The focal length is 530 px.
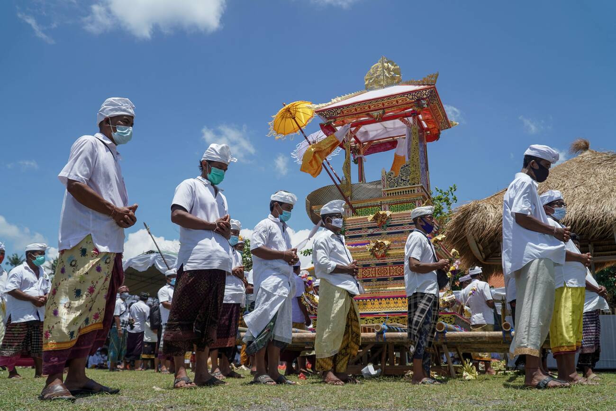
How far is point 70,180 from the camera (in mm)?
3674

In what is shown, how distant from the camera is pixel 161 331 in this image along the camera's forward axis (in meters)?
11.1

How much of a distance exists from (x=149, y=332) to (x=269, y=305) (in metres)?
8.27

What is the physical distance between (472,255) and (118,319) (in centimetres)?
871

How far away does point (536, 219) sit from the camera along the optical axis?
448 centimetres

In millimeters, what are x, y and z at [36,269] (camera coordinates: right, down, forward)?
(-3734, 877, 7277)

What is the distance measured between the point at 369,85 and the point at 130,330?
26.9ft

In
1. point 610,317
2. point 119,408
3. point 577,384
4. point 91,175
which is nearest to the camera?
point 119,408

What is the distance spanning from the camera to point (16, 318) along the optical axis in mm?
7156

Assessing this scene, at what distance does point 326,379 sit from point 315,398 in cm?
161

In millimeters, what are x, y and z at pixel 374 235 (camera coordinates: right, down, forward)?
(1218, 547, 9750)

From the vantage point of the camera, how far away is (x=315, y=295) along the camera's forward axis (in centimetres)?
858

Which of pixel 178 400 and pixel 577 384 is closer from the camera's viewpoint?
pixel 178 400

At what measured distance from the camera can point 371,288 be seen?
9109 millimetres

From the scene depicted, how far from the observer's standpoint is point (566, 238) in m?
4.57

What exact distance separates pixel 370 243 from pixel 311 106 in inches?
138

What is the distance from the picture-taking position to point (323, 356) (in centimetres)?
538

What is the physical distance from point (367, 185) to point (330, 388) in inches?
262

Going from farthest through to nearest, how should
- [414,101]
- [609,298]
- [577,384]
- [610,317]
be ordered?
[609,298]
[414,101]
[610,317]
[577,384]

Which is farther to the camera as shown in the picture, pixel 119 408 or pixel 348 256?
pixel 348 256

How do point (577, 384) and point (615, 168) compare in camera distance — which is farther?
point (615, 168)

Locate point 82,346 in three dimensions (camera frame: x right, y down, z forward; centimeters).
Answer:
(-154, 97, 363)

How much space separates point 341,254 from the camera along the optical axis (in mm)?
5676
